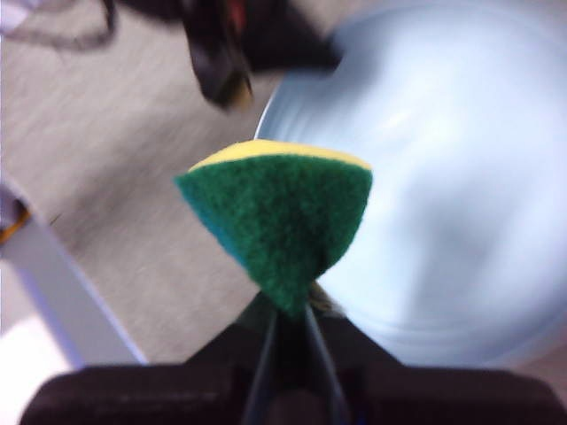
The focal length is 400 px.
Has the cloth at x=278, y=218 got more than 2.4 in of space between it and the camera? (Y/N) Y
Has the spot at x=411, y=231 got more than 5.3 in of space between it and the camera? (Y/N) Y
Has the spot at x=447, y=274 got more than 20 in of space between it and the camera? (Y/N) N
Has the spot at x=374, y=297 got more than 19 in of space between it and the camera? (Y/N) N
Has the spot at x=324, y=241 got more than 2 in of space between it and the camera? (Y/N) Y
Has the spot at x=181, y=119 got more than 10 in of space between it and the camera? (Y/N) Y
